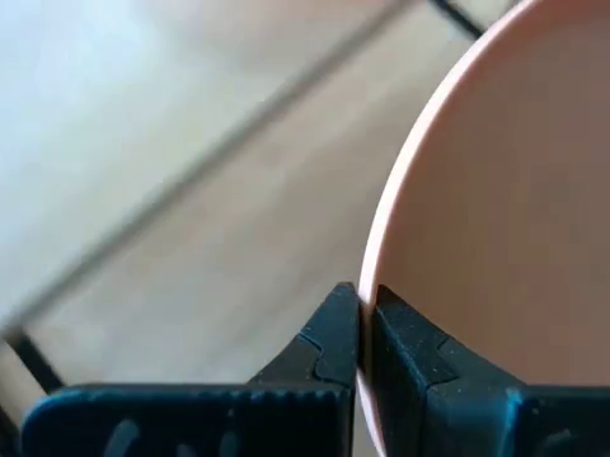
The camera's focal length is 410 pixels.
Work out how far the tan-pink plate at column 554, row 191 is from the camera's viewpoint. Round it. 12 cm
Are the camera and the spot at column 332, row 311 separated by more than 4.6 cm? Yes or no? Yes
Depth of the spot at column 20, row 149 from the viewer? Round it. 32 cm
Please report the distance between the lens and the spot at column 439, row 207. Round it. 11 cm
